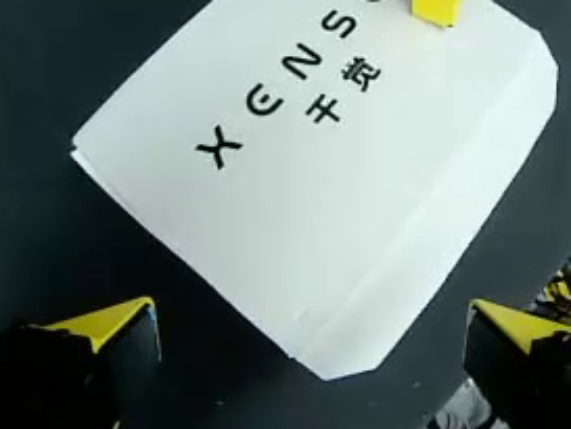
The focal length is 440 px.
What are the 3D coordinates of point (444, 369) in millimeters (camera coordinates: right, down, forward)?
(102, 106, 267)

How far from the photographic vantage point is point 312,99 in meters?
0.179

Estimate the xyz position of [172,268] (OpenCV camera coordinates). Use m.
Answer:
(-0.062, 0.031, 0.238)

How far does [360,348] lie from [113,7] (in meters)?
0.225

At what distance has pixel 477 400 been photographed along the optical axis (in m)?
1.004

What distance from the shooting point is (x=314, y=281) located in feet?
0.528

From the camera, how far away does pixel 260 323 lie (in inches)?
6.30

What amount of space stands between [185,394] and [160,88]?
0.557 feet

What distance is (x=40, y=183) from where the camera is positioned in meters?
0.223

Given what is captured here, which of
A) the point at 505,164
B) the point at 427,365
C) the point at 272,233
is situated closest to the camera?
the point at 272,233

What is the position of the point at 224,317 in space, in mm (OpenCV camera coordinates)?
(-34, 58, 243)

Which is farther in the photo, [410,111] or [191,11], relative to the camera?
[191,11]

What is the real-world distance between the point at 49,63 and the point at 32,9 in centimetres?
4.0

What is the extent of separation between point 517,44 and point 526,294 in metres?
0.185

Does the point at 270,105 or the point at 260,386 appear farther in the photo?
the point at 260,386

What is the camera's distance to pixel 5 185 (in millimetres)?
219

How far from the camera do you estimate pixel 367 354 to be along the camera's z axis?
6.89 inches

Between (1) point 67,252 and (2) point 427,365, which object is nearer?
(1) point 67,252

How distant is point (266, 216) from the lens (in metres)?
0.169

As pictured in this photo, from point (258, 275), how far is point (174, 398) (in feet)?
0.416

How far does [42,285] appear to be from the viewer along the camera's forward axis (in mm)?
225

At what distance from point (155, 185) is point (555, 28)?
0.318 meters

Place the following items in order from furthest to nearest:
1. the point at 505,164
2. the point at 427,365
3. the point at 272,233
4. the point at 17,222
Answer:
the point at 427,365 > the point at 17,222 > the point at 505,164 > the point at 272,233
